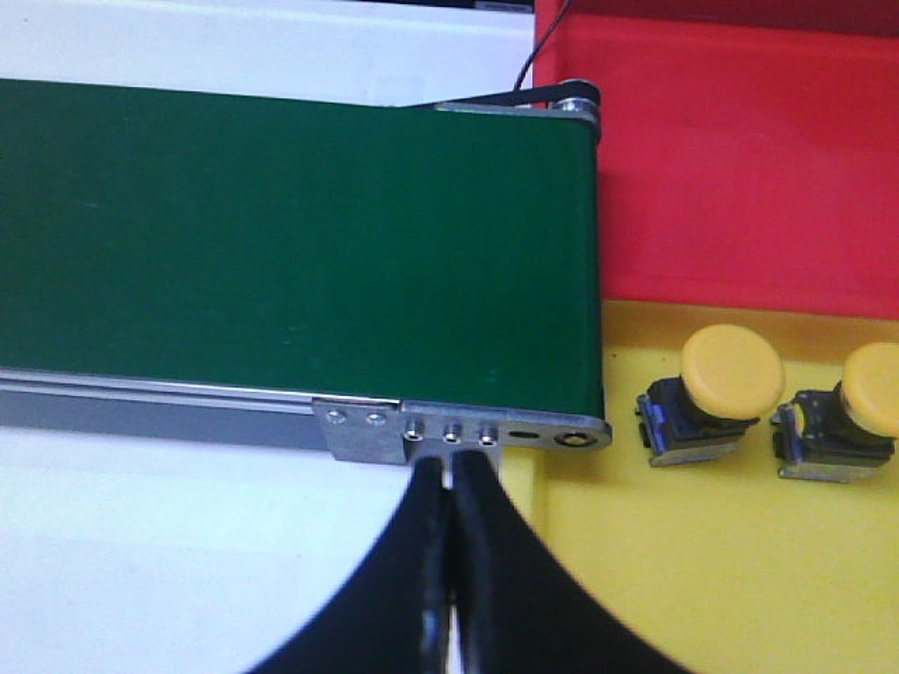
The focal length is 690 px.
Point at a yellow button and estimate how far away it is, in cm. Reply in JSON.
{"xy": [732, 371], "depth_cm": 25.9}
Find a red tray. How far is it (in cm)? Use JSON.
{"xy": [750, 146], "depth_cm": 41.2}
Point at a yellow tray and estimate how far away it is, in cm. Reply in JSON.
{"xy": [745, 569], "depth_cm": 29.8}
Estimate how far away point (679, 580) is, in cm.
29.5
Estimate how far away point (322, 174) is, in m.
0.31
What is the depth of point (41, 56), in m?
0.45
